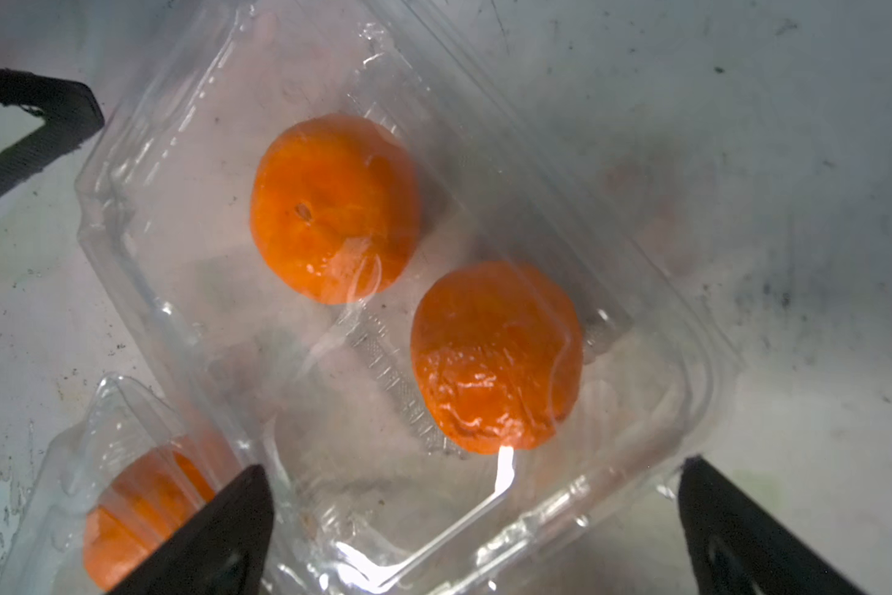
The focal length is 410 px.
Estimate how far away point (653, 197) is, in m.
0.145
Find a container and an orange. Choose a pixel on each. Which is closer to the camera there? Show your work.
Container: pixel (313, 34), depth ≈ 19.0 cm
Orange: pixel (333, 202), depth ≈ 13.4 cm
Compare the depths: 13.4 < 19.0
Closer: orange
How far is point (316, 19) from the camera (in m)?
0.189
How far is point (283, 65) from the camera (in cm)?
19.7
